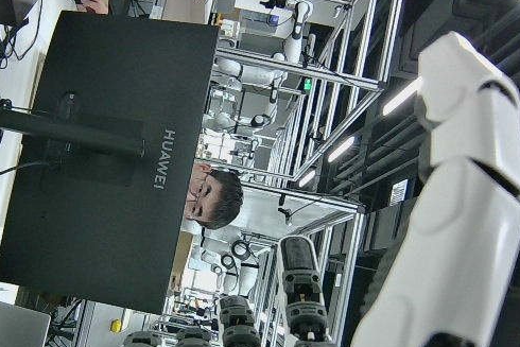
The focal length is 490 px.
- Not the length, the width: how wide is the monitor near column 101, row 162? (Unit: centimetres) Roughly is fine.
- 31 centimetres
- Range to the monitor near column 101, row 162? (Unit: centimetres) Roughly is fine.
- 85 centimetres
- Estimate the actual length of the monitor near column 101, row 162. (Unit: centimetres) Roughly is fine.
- 51 centimetres
